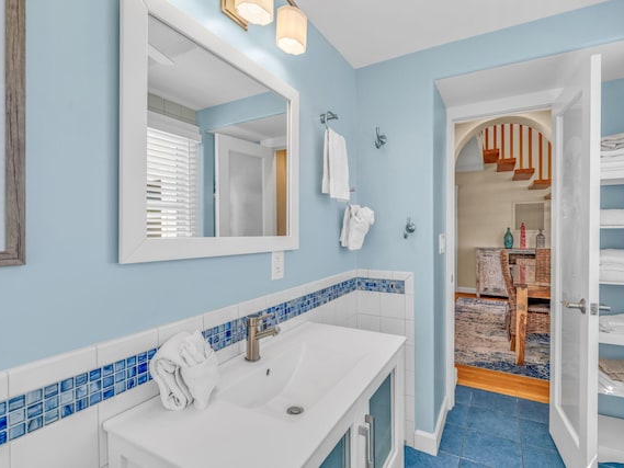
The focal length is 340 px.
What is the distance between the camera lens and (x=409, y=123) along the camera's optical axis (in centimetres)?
204

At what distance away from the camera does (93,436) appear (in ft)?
2.76

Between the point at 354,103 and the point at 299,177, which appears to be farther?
the point at 354,103

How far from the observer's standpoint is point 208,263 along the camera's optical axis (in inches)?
46.2

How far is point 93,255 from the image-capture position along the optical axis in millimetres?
847

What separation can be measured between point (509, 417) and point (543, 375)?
853 millimetres

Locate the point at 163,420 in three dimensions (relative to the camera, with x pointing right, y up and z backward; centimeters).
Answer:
(-38, -48, -88)

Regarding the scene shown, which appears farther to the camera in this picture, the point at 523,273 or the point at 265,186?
the point at 523,273

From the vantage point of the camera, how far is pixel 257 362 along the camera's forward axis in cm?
125

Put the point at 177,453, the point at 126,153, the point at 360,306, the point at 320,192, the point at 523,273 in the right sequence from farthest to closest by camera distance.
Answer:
the point at 523,273, the point at 360,306, the point at 320,192, the point at 126,153, the point at 177,453

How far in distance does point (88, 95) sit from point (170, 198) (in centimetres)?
32

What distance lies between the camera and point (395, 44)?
1.94 metres

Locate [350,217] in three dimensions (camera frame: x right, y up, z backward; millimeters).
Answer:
(226, 96, -1987)

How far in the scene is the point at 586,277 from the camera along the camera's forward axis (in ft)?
4.88

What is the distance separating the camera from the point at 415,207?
6.69 ft

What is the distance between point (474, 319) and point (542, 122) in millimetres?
2777

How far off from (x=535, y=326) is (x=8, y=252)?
3.96 metres

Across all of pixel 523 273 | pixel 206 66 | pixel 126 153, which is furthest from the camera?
pixel 523 273

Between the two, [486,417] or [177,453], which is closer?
[177,453]

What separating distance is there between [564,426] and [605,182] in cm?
135

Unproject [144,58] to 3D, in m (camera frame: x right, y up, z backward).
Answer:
(-0.45, 0.48, -0.93)

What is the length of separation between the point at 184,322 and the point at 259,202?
22.4 inches

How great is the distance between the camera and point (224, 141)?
1.24 m
